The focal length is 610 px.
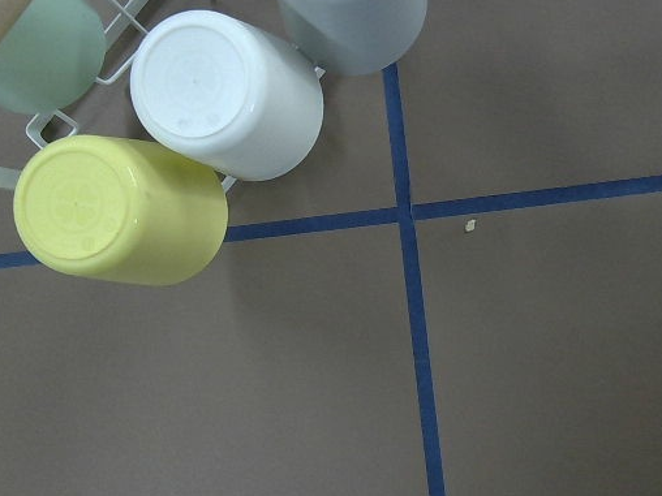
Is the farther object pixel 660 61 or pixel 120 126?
pixel 120 126

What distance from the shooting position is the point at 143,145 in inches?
10.41

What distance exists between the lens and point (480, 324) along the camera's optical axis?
14.58 inches

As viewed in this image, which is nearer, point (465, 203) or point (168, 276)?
point (168, 276)

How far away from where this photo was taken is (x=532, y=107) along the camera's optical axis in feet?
1.200

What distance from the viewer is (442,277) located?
37.4cm

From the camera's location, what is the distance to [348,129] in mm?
384

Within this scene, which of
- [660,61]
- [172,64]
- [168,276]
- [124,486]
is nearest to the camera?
[172,64]

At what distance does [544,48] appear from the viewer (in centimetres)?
36.5

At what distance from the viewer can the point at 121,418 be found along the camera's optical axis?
0.406 m

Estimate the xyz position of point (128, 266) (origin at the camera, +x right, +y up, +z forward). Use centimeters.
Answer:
(-8.3, -0.7, 25.2)

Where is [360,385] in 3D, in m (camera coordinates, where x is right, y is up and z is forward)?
(0.018, -0.087, 0.382)

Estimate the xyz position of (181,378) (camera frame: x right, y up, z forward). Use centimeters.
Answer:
(-9.7, -8.5, 40.0)

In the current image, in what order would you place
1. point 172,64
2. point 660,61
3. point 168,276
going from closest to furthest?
point 172,64 < point 168,276 < point 660,61

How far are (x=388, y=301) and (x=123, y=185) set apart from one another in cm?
19.1

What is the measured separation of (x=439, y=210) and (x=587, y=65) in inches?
4.90

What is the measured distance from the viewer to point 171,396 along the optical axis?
15.79 inches

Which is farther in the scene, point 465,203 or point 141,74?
point 465,203

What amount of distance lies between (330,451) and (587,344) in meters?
0.171

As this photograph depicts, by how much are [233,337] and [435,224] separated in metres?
0.148

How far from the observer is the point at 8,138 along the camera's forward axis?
0.420 m

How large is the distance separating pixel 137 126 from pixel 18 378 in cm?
18.8

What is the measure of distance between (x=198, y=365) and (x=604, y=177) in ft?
0.916
